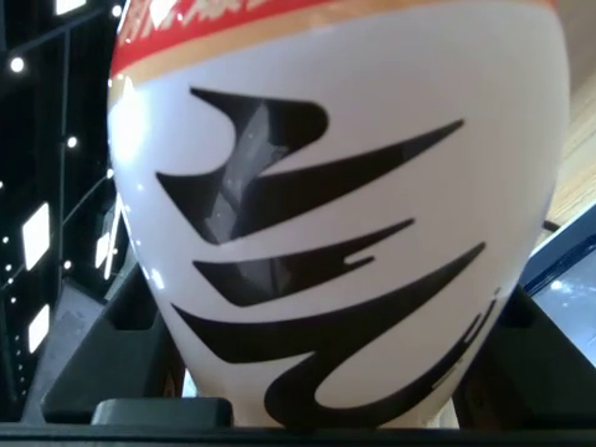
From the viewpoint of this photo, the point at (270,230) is 0.05 metres away.
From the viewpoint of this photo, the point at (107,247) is 4.19 metres away.
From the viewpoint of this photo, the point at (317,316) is 0.06 metres away.
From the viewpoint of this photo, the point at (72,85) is 3.03 metres away.
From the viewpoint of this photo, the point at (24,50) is 2.55 metres away.
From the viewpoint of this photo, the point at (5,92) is 2.53 metres away.
